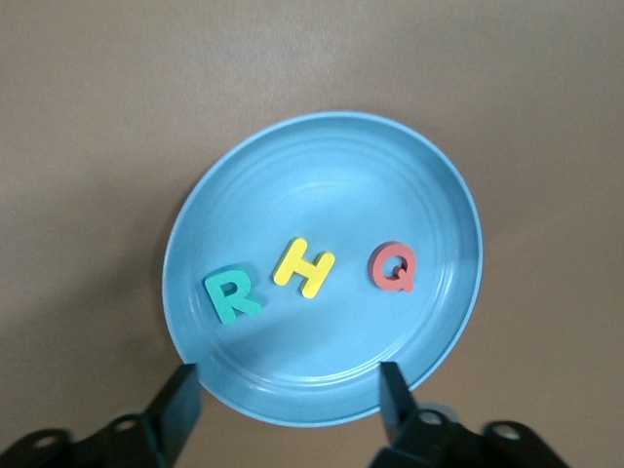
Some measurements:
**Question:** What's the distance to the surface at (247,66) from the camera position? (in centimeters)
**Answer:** roughly 20.7cm

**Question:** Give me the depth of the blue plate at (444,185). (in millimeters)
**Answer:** roughly 236mm

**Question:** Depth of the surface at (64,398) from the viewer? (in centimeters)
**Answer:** roughly 22.5cm

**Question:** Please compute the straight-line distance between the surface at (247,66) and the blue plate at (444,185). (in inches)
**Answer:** roughly 5.4in

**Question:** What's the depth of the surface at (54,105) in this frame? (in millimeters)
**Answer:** roughly 189mm

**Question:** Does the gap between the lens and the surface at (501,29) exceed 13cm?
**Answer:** yes

